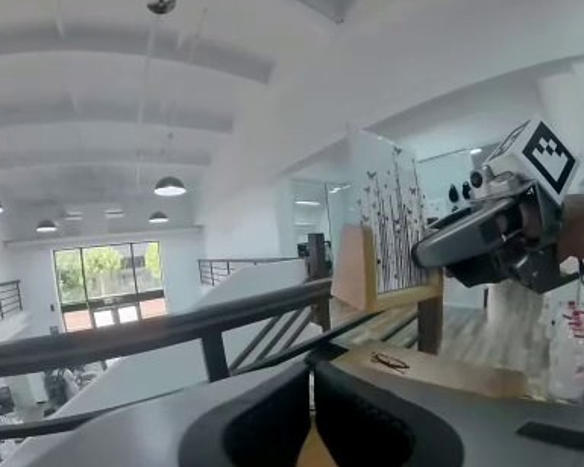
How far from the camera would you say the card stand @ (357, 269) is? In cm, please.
Approximately 17.7 cm.

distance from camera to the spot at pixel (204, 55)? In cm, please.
Approximately 264.5 cm.

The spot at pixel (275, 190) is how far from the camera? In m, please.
Close to 3.720 m.

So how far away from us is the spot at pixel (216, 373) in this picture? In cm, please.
Maybe 59.8 cm.

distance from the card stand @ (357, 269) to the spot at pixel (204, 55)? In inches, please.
Roughly 146.2 in in a straight line.

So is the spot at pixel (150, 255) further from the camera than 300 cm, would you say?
Yes.

